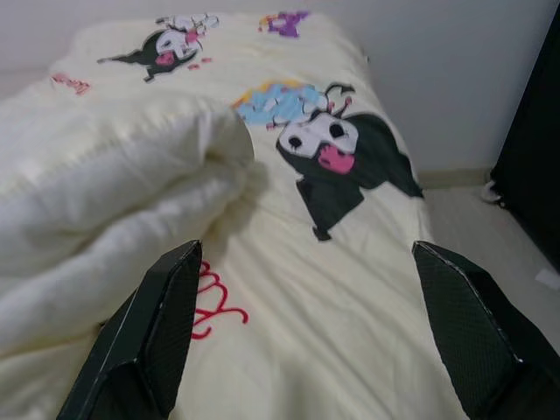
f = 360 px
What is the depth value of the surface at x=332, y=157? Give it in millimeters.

376 millimeters

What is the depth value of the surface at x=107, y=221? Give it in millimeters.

212 millimeters

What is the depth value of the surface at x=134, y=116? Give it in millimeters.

236 millimeters

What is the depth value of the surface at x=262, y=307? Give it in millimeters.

256 millimeters

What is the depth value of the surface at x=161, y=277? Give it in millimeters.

83 millimeters

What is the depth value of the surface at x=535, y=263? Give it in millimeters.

876 millimeters

